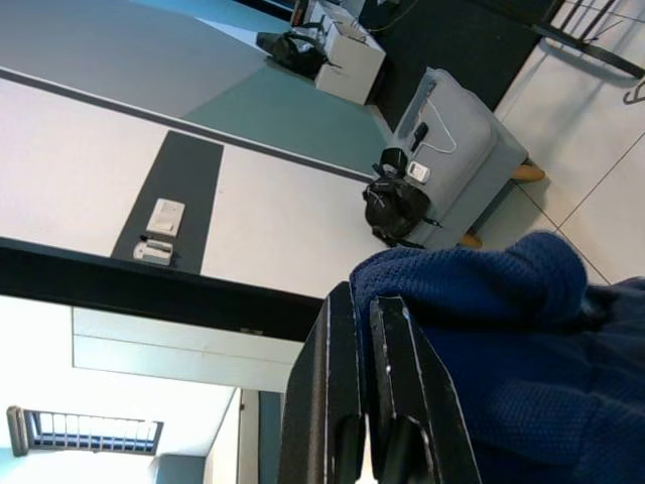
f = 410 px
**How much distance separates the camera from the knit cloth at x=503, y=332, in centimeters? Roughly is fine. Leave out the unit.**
10

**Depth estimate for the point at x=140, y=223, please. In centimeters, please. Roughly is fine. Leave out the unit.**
105

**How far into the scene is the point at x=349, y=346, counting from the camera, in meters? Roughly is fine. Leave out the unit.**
0.08

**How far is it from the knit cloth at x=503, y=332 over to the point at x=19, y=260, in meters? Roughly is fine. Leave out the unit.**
1.08

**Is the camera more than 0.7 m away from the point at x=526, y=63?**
yes

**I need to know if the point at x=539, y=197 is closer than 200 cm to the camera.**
yes

